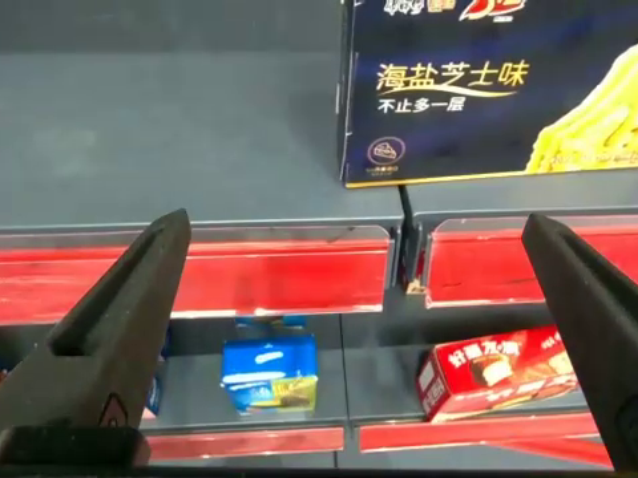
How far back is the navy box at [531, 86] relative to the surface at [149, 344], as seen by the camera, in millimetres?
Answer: 75 millimetres
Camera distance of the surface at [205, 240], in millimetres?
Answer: 199 millimetres
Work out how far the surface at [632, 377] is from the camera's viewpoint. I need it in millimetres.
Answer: 78 millimetres
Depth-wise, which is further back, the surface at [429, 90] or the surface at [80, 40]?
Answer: the surface at [80, 40]
